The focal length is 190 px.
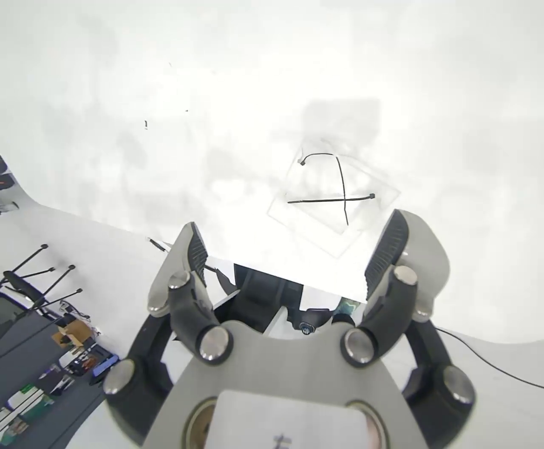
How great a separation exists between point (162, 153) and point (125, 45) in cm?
12.2

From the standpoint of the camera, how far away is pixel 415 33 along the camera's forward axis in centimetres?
13.9

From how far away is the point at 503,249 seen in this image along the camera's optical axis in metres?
0.183

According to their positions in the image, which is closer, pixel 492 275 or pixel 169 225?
pixel 492 275

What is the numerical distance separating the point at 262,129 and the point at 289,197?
85mm

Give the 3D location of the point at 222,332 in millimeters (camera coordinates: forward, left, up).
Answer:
(60, 21, -39)

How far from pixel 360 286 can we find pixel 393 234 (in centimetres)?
20.3

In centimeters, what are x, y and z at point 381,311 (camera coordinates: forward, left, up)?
(6.5, -3.2, -3.5)

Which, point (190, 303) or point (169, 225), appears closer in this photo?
point (190, 303)

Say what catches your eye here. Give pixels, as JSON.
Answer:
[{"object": "clear plastic sheet", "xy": [297, 211]}]

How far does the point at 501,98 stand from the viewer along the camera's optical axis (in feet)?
0.456

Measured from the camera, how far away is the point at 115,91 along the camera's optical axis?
25.1 cm

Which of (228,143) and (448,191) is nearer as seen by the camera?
(448,191)

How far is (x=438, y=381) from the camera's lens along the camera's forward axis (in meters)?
0.059

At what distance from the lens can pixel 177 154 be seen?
26.5 centimetres

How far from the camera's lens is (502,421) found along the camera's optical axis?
119.9 centimetres

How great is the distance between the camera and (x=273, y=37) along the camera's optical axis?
0.169m

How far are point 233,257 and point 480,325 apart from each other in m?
0.343
